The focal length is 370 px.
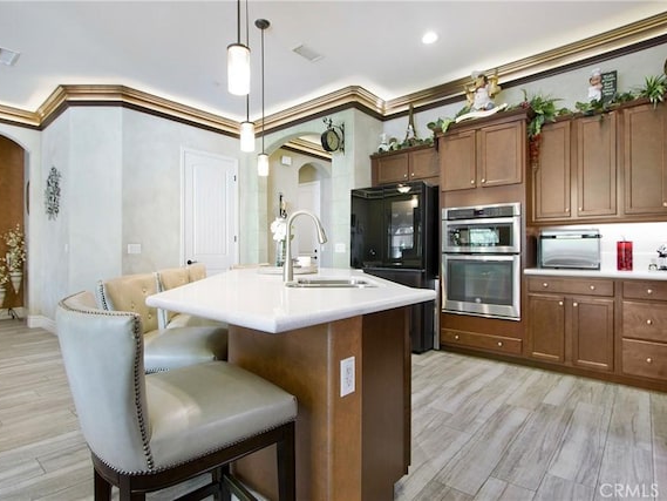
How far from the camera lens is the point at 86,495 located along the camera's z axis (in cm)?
167

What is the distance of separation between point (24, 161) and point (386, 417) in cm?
712

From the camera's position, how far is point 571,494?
173cm

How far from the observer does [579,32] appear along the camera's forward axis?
11.3ft

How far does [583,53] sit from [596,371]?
2.91 meters

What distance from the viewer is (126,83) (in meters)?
4.31

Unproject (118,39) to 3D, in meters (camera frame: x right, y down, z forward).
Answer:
(-2.00, -1.96, 3.39)

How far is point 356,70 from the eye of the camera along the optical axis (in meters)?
4.09

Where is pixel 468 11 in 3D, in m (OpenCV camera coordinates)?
(1.10, -1.96, 3.10)

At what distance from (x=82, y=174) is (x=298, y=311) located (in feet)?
14.5

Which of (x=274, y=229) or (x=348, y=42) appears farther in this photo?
(x=348, y=42)

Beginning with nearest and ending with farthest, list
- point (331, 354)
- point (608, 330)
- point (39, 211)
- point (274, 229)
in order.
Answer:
point (331, 354), point (274, 229), point (608, 330), point (39, 211)

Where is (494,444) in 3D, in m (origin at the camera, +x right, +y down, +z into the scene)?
(0.91, 1.10, 2.15)

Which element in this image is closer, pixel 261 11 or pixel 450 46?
pixel 261 11

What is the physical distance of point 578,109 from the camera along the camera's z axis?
3520mm

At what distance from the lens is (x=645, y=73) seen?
338cm

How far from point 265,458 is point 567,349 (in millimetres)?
2959

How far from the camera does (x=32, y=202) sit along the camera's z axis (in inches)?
202

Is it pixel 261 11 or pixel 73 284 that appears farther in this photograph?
pixel 73 284

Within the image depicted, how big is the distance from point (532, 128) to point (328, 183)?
4.42 metres

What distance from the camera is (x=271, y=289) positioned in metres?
1.61

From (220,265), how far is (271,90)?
2.51 metres

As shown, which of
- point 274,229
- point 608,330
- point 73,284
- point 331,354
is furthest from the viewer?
point 73,284
